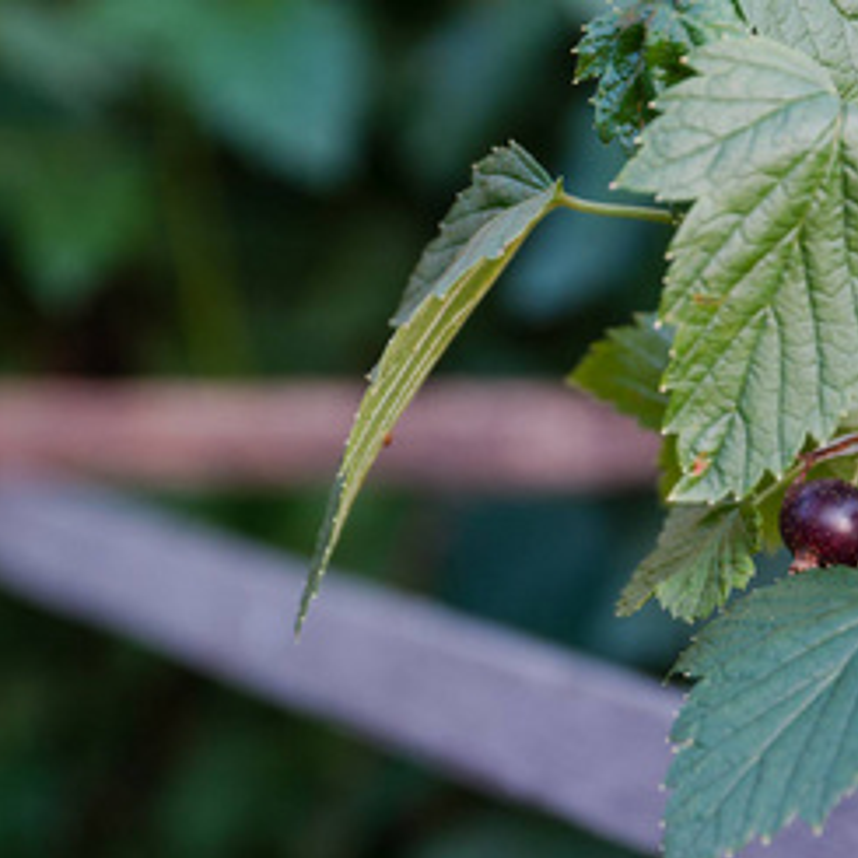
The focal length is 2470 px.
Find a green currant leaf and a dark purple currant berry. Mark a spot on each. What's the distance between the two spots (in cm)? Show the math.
Green currant leaf: at (436, 316), depth ≈ 29.6 cm
Dark purple currant berry: at (828, 523), depth ≈ 29.4 cm
Offset in the image plane ≈ 5.3 cm
Depth offset = 29.6 − 29.4 = 0.2 cm
Straight-line distance = √(offset in the image plane² + depth offset²) = √(5.3² + 0.2²) = 5.3 cm
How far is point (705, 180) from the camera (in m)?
0.275
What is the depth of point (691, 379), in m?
0.283
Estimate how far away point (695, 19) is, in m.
0.289
